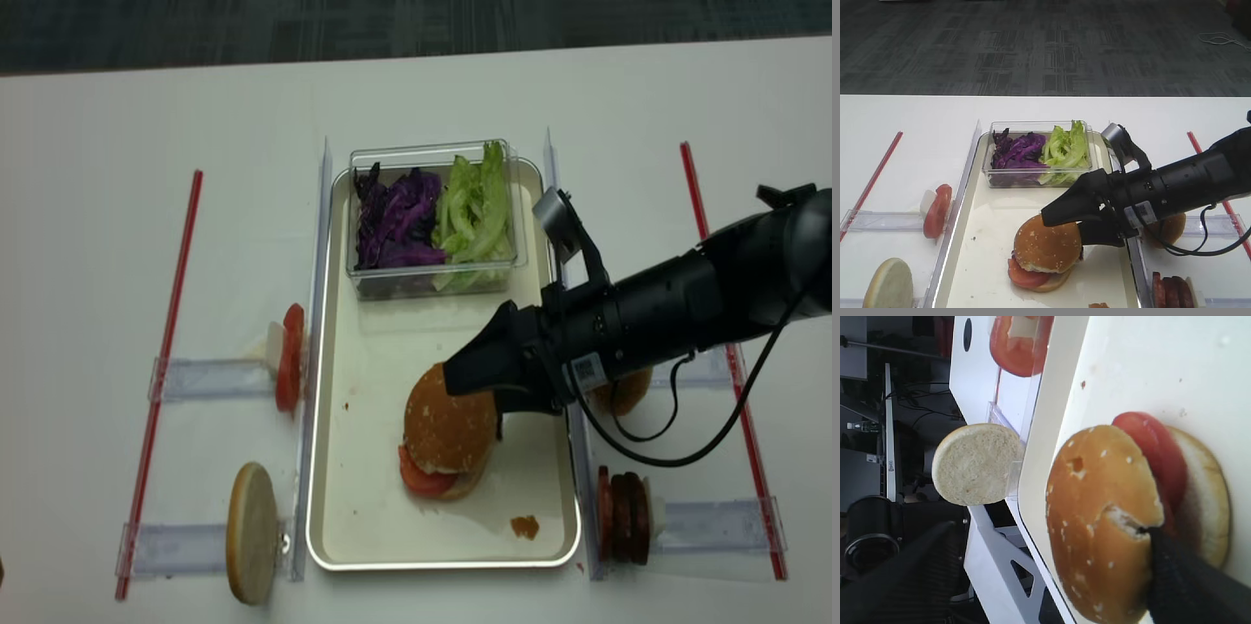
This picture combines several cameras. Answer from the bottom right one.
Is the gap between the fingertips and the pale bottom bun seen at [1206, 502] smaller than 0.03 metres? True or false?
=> false
